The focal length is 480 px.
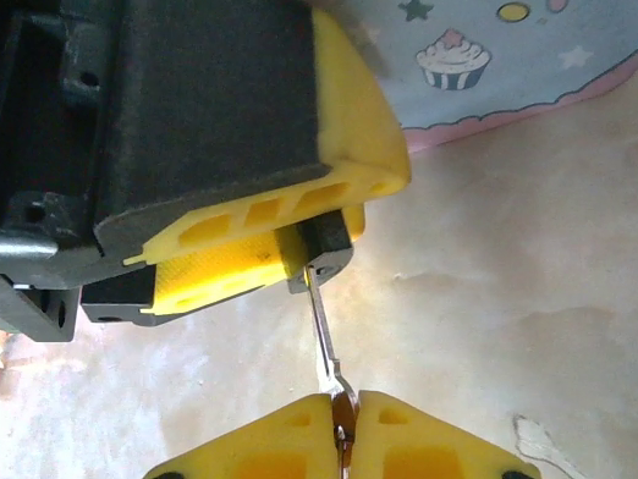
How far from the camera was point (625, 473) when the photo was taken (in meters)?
0.09

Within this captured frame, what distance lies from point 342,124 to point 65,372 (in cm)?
25.4

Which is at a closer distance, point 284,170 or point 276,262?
point 284,170

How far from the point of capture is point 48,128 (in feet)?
0.25

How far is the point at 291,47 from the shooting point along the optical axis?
3.55 inches

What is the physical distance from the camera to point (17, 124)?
0.07 meters

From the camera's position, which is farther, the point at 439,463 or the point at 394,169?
the point at 394,169

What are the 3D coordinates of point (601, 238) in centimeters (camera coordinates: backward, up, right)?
(-10.3, 0.0, 6.2)

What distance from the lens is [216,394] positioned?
174 millimetres

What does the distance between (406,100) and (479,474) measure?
8.9 cm

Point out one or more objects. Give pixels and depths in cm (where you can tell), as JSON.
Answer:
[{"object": "tiny dark padlock", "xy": [330, 238], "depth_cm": 10.8}, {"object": "lilac tin", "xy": [505, 40], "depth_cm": 10.3}, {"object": "thin silver key", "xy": [324, 332]}]

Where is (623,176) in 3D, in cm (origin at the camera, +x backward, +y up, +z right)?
(-10.4, 1.4, 6.8)

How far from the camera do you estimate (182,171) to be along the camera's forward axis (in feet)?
0.25

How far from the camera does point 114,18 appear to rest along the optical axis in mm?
79

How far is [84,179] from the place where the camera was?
7.9cm

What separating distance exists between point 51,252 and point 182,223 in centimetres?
2.0

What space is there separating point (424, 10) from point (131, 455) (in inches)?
7.67

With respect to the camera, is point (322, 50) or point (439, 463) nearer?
point (439, 463)
